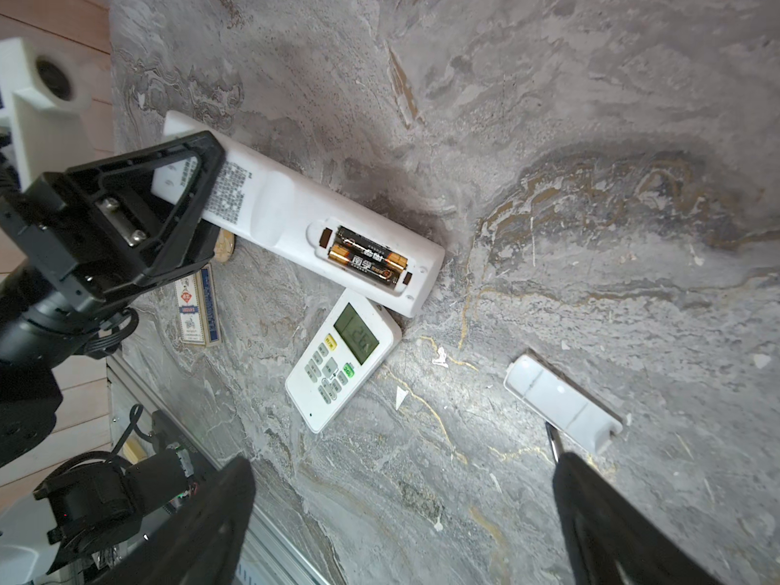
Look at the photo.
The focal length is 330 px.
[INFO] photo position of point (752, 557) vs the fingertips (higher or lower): Lower
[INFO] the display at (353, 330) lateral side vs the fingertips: Left
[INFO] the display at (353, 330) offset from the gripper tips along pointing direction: 14.8 centimeters
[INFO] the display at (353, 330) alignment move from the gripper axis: Left 3.5 centimeters, down 5.1 centimeters
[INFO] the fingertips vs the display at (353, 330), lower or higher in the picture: Lower
